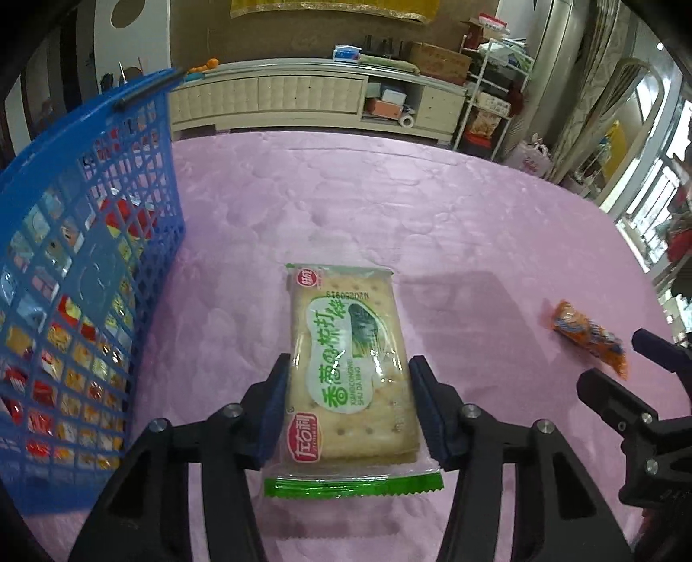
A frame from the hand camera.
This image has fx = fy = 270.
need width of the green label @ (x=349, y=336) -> Somewhere near 3.3 cm.
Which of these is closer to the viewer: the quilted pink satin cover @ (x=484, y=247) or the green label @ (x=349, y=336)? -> The green label is nearer the lens.
